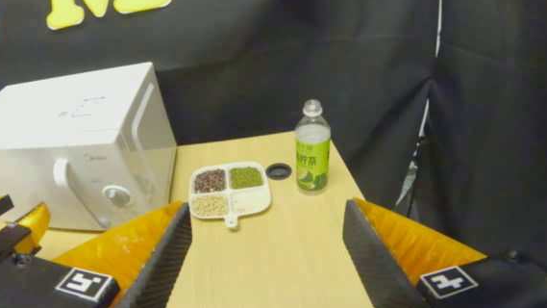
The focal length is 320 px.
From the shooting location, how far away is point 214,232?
53.9 cm

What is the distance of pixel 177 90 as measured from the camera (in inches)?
31.29

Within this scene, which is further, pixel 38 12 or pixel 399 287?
pixel 38 12

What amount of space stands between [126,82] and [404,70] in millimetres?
774

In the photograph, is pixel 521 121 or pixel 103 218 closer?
pixel 103 218

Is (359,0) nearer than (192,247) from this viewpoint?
No

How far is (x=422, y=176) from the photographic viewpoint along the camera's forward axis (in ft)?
3.55

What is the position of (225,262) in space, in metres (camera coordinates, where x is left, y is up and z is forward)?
(0.075, -0.207, 0.484)

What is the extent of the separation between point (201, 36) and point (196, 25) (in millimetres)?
34

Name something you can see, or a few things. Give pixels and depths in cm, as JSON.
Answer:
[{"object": "tray", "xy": [229, 191], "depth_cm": 61.7}, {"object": "oven", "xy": [71, 143], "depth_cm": 37.2}, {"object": "bottle", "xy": [312, 147], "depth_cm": 51.4}, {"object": "small black cap", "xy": [278, 171], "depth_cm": 66.2}]

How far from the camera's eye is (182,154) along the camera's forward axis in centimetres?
74.8

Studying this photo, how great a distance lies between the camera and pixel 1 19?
0.48 meters

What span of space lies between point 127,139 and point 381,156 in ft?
2.94

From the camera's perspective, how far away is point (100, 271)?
3.30 inches

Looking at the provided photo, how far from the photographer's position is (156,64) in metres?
0.74

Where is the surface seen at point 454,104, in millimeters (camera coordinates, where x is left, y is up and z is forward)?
(-546, 138, 813)

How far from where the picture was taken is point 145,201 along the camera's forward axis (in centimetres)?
47.0

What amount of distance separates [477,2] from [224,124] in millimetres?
804
